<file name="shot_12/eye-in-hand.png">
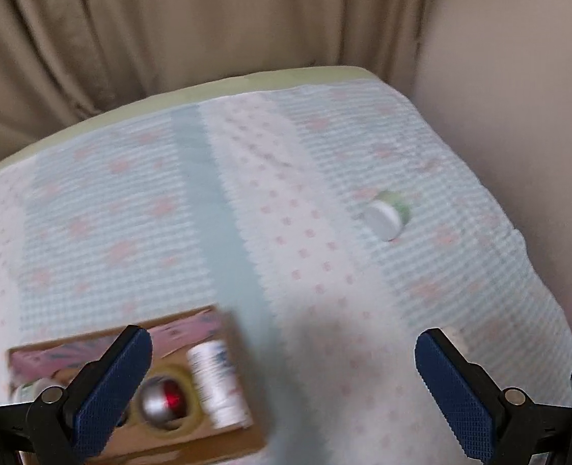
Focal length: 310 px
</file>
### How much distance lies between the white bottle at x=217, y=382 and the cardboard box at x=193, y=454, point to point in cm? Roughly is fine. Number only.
9

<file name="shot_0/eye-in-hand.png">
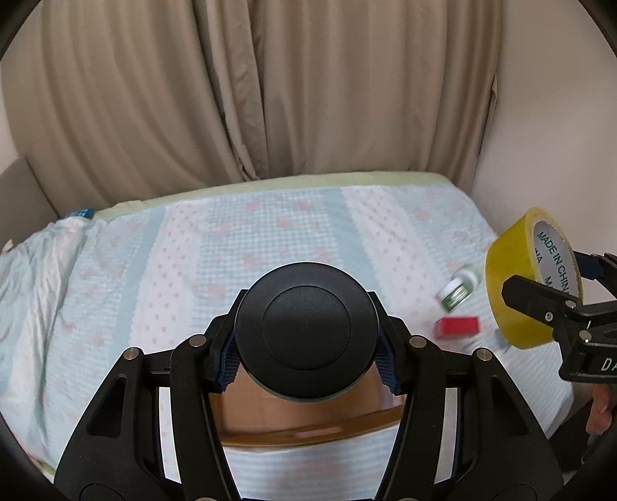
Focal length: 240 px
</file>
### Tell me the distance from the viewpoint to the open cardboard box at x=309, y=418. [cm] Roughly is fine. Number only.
32

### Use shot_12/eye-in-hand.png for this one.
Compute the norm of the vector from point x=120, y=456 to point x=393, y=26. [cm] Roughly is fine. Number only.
114

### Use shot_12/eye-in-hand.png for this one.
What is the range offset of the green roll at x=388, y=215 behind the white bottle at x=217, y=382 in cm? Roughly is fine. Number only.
12

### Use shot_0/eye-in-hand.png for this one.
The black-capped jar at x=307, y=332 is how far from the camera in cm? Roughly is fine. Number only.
8

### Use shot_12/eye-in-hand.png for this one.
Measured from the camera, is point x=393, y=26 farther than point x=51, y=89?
yes

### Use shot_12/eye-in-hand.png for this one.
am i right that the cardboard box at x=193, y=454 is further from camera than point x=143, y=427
no

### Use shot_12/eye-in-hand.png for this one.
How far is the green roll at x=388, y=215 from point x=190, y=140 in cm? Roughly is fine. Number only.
40

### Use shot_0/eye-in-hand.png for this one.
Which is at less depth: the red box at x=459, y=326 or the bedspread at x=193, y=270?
red box

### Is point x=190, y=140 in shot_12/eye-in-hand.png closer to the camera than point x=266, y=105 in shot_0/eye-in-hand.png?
yes

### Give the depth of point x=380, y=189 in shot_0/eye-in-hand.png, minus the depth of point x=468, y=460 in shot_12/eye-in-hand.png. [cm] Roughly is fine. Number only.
46

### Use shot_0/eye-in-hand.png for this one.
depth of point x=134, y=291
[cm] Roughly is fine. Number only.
48

